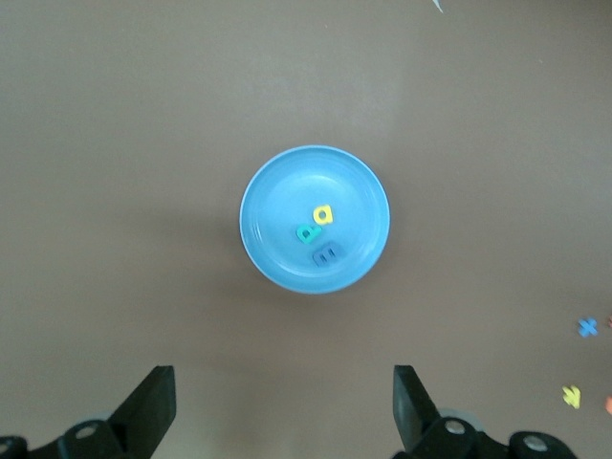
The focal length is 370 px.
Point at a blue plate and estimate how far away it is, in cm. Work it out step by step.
Position in the image: (309, 251)
Endpoints: (240, 219), (389, 219)
Span in pixels = 389 - 240 = 149 px
Actual span ≈ 19.6 cm
Distance = focal length * actual span / span in pixels = 370 * 19.6 / 149 = 48.7 cm
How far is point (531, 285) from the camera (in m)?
0.550
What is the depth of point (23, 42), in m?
0.442
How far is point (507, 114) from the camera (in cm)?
49.3
